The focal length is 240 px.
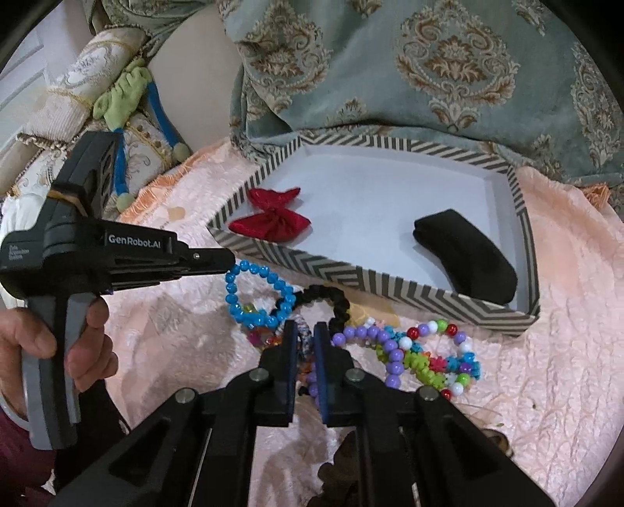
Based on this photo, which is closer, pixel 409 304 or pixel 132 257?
pixel 132 257

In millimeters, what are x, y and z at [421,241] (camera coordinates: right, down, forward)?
(108, -22, 195)

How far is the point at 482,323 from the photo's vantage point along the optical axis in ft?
0.448

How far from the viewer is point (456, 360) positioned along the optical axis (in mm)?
129

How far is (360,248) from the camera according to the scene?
22.3cm

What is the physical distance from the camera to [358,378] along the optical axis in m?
0.075

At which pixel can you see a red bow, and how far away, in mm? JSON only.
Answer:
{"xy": [273, 222], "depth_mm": 243}

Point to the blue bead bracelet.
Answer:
[257, 296]

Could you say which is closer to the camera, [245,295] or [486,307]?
[486,307]

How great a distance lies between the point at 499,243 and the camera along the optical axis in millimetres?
179

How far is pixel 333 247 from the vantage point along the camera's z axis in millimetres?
233

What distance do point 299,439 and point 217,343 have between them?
0.109 metres

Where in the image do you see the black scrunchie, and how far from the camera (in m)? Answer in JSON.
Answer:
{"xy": [332, 296], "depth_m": 0.191}

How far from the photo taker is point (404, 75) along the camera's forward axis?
251 mm

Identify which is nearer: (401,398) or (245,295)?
(401,398)

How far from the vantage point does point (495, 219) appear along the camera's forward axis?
0.643 ft

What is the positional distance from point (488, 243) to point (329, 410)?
17.2 cm

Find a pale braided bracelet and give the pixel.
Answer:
(303, 337)

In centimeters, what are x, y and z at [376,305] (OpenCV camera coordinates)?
(6.0, 3.2, 18.2)

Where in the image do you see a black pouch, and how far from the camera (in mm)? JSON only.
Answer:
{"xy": [464, 253], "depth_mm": 156}

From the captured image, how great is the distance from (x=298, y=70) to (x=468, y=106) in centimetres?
30.7

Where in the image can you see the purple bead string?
(374, 339)
